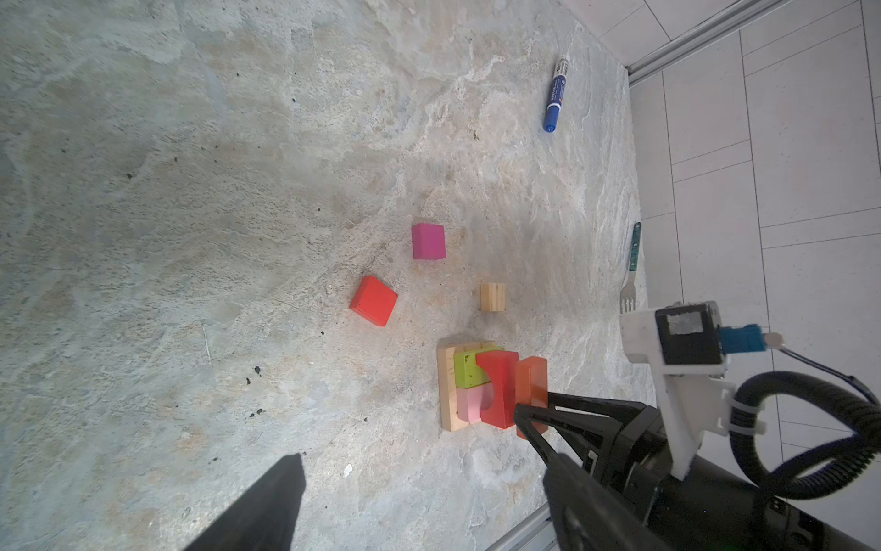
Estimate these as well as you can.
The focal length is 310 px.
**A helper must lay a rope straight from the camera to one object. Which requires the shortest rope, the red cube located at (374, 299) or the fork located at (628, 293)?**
the red cube

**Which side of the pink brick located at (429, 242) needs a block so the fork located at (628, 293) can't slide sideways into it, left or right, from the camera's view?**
right

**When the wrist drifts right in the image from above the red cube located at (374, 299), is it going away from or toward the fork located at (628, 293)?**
toward

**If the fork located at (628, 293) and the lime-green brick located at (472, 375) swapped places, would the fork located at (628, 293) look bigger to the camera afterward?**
yes

